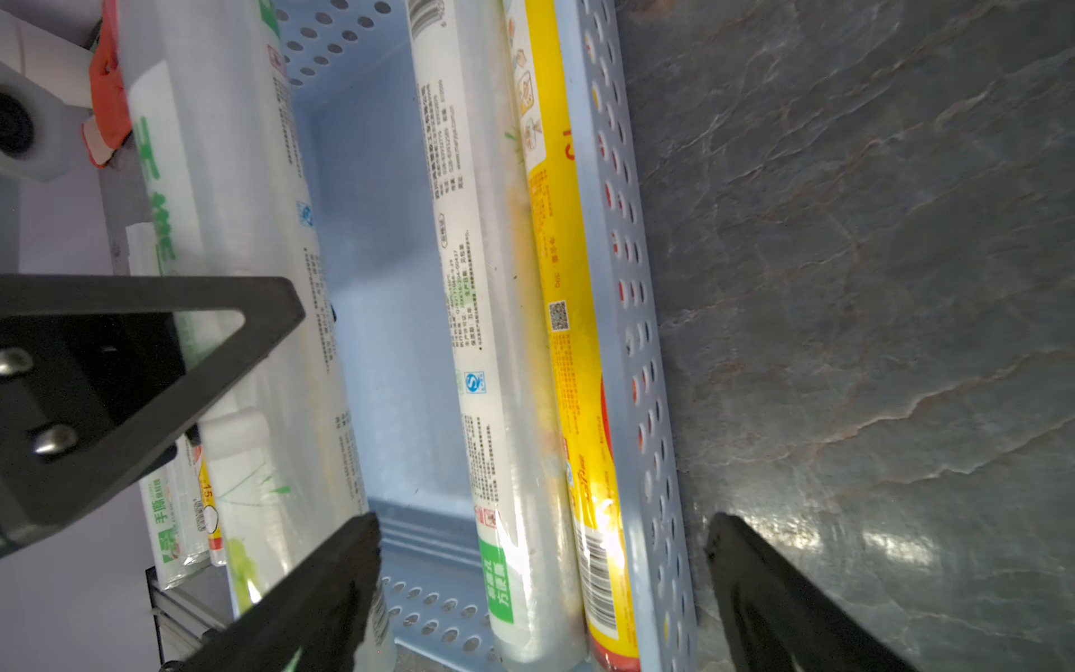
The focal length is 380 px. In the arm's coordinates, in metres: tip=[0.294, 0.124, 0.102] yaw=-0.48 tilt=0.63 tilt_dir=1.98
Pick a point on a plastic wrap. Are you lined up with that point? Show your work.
Plastic wrap: pixel (457, 31)
Going straight down, the gripper lands at: (608, 465)
Gap right in the image ≈ -0.063 m
Gap up in the image ≈ 0.156 m
Image right, in the arm's axes = (cos(yaw), sin(yaw)) = (cos(-0.48), sin(-0.48)) = (0.887, -0.462)
Image up, in the arm's axes = (-sin(yaw), cos(yaw)) = (0.462, 0.887)
Move = gap right × image right + gap up × image up = -0.063 × (0.887, -0.462) + 0.156 × (0.462, 0.887) = (0.016, 0.167) m
New position = tip + move = (0.294, 0.124) + (0.016, 0.167) = (0.310, 0.291) m
Distance to move = √(0.016² + 0.167²) = 0.168 m
Lined up (within 0.02 m)? 0.168 ≥ 0.02, so no
